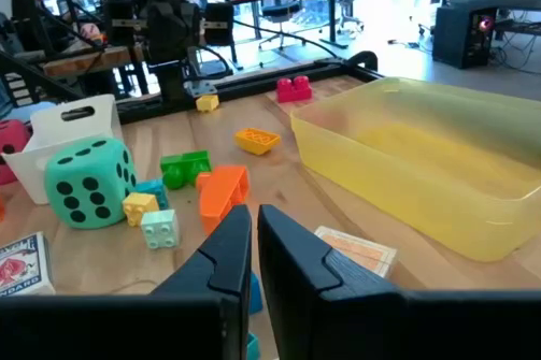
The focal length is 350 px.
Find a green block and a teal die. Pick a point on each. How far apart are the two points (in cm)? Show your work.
Green block: at (181, 166), depth: about 44.4 cm
Teal die: at (90, 181), depth: about 36.7 cm
Difference in the image plane: about 8.7 cm
Depth difference = 44.4 - 36.7 = 7.7 cm
Total distance = sqrt(difference in the image plane^2 + depth difference^2) = sqrt(8.7^2 + 7.7^2) = 11.6 cm
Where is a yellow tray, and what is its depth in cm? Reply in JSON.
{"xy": [451, 154], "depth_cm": 41.2}
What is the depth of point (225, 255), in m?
0.072
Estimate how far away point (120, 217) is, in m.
0.395
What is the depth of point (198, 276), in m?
0.064
